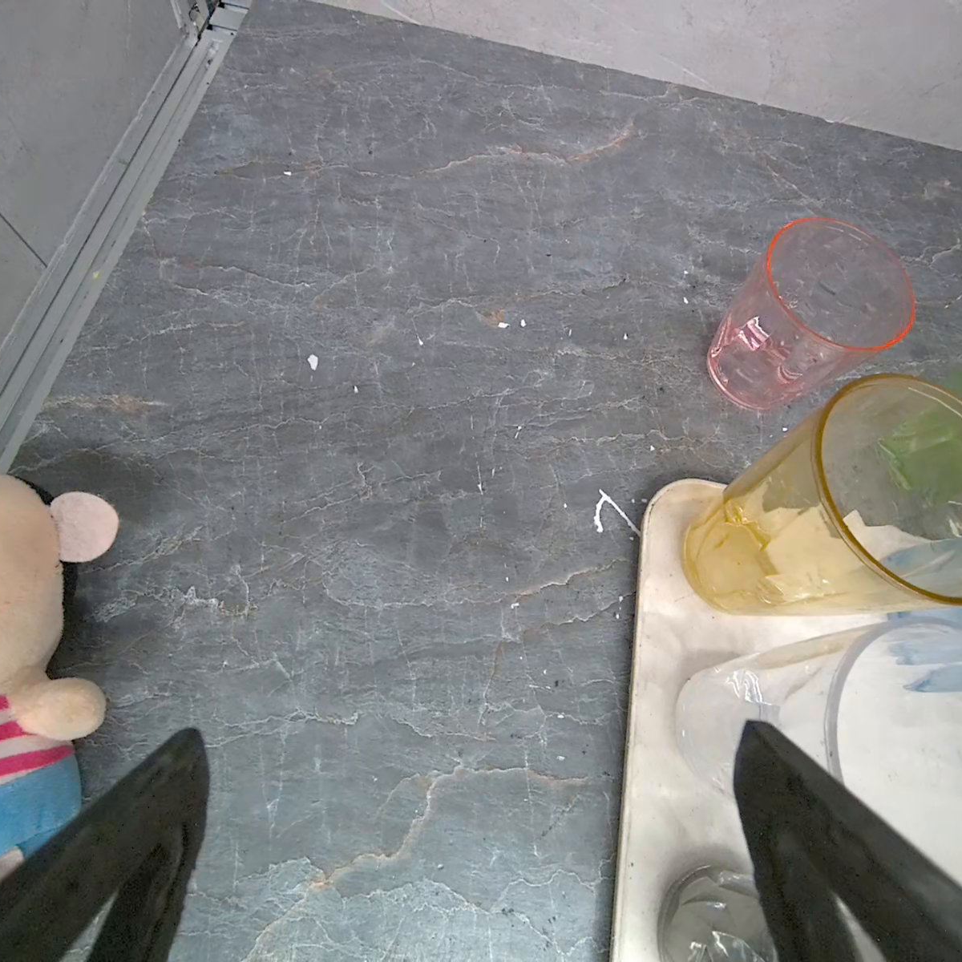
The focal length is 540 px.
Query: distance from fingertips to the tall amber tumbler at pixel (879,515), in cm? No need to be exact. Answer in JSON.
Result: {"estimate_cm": 24}
